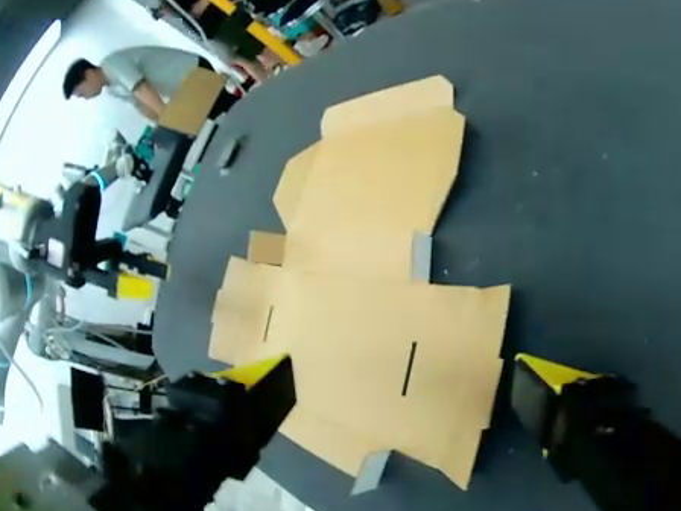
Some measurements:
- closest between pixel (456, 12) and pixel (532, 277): pixel (532, 277)
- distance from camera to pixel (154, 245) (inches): 98.7
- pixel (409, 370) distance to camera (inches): 9.2
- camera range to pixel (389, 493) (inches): 8.2
